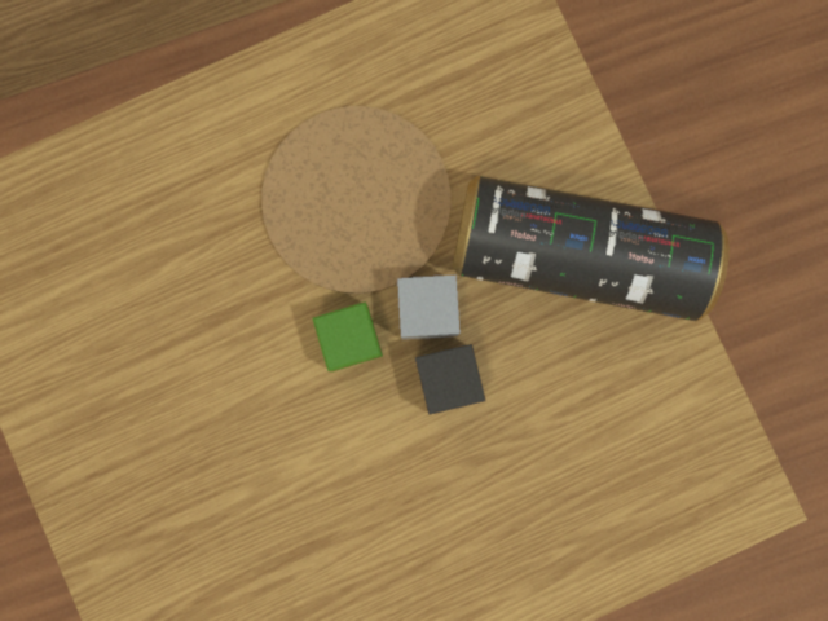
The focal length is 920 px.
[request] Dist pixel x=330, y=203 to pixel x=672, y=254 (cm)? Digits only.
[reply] 18
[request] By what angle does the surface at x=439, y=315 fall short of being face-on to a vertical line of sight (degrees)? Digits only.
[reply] 0
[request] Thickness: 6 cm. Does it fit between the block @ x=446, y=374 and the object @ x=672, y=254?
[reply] no
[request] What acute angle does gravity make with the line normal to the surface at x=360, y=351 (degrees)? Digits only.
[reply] 1
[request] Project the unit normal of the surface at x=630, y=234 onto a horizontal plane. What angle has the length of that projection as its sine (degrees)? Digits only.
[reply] 14
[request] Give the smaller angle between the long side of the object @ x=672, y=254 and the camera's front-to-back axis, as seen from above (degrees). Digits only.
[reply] 78
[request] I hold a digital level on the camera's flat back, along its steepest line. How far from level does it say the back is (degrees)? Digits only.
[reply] 4
